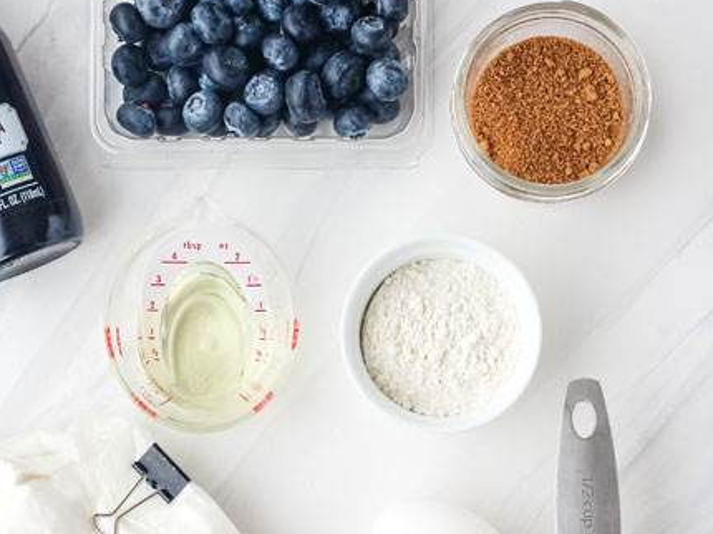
**Question:** open gripper how much for the liquid measuring cup at 201,325, in centimetres? Round it. Format: JSON
**Answer:** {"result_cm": 7}

**Question:** Depth estimate for the liquid measuring cup at 201,325, please. Use centimetres. Round it. Format: JSON
**Answer:** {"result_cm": 62}

